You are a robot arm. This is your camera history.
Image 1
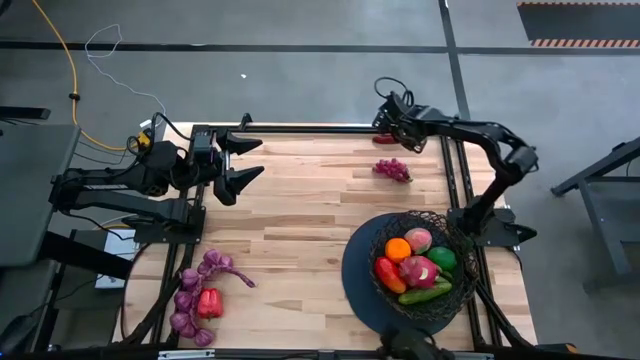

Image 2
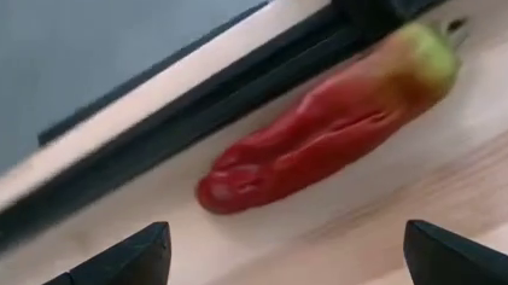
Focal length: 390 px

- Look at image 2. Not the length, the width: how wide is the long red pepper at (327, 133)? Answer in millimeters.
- Maybe 35 mm.
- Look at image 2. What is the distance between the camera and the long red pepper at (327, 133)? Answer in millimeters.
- It's about 160 mm away.
